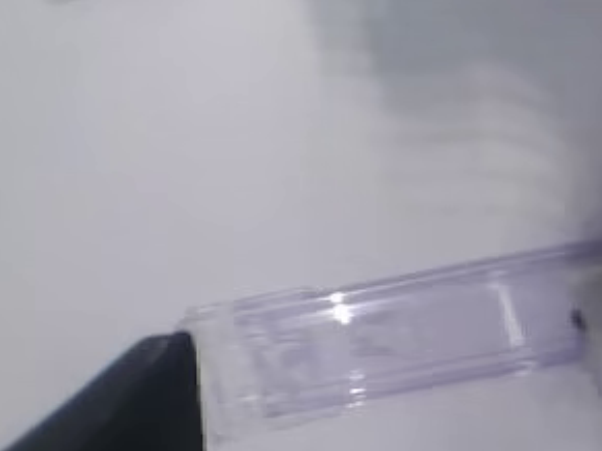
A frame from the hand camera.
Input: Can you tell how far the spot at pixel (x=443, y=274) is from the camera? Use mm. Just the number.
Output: 276
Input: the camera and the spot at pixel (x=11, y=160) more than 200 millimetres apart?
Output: yes
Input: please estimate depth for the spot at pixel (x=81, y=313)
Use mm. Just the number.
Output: 294
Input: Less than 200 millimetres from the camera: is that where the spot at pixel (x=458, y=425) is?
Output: no
